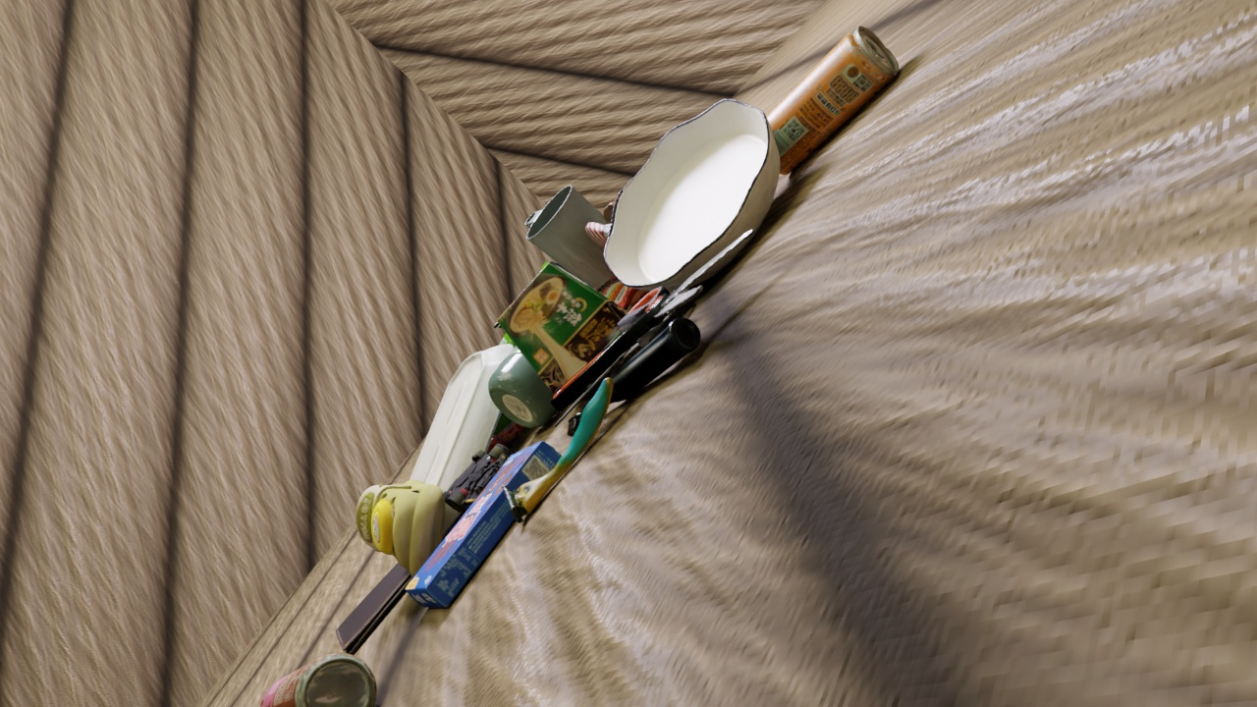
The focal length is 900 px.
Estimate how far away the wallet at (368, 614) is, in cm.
96.8
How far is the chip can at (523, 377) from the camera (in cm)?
116.9
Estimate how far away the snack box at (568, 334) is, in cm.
90.0
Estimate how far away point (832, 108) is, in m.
0.826
